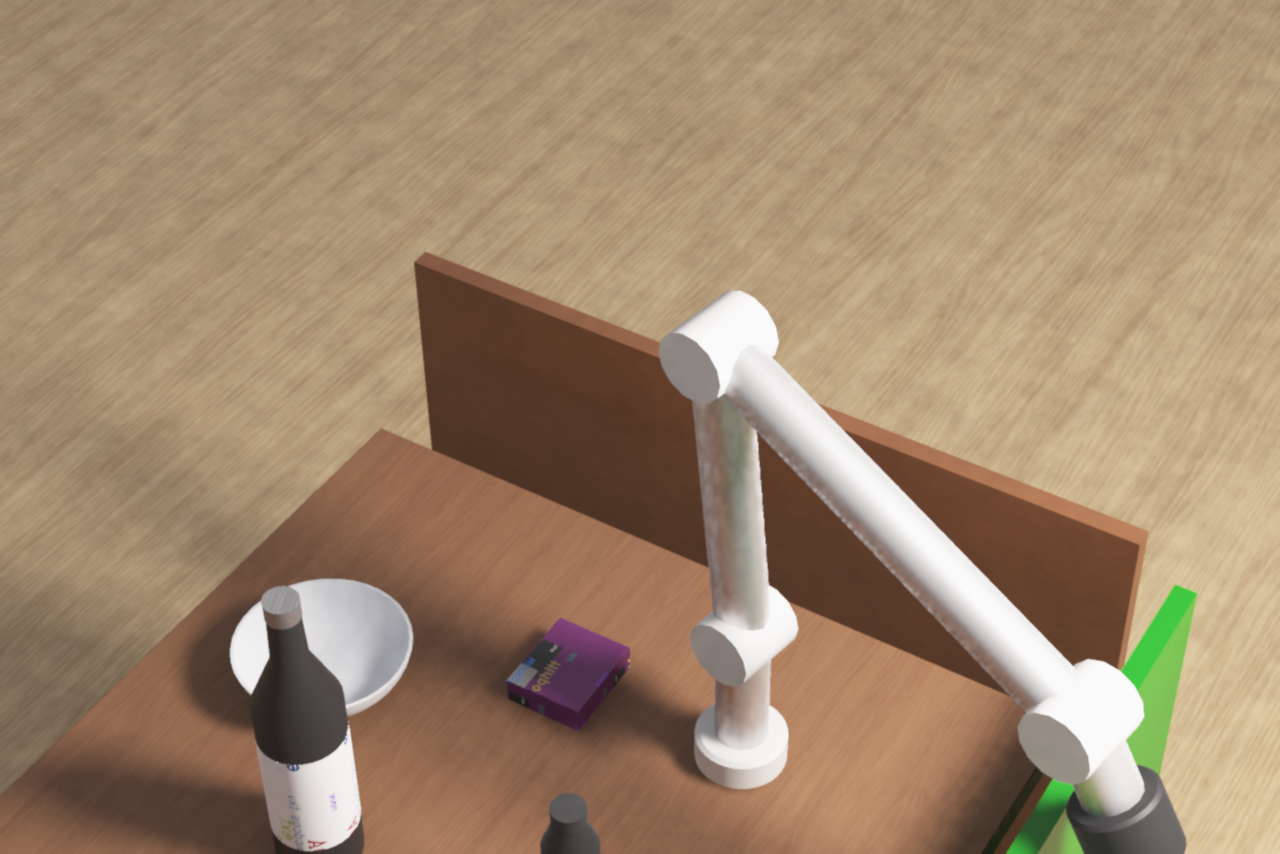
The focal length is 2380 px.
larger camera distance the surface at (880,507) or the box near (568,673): the box near (568,673)
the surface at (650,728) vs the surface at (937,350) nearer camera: the surface at (650,728)
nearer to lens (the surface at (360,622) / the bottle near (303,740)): the bottle near (303,740)
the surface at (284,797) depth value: 1.9m
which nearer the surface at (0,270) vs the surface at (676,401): the surface at (676,401)
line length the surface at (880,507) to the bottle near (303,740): 0.5m
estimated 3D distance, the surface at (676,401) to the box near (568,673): 0.3m
